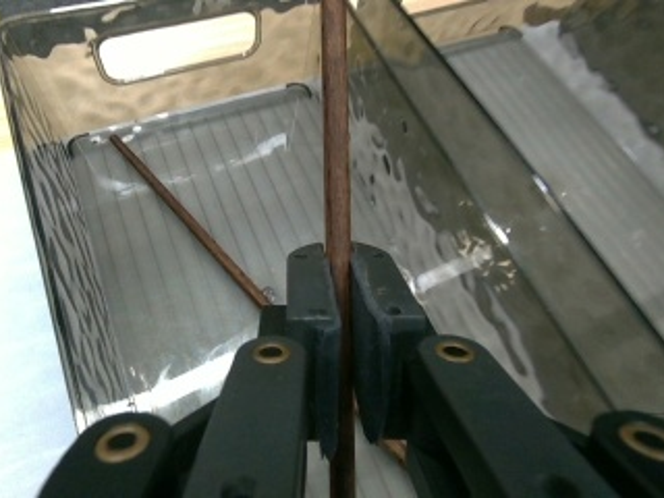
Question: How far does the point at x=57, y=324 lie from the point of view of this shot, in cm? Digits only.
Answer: 12.7

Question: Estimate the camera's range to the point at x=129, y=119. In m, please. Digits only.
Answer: 0.250

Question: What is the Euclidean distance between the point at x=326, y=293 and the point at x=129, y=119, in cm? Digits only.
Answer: 21.6

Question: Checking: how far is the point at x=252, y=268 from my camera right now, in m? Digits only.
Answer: 0.225

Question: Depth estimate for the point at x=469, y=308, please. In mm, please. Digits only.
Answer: 199

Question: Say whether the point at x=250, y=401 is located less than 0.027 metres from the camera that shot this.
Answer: no

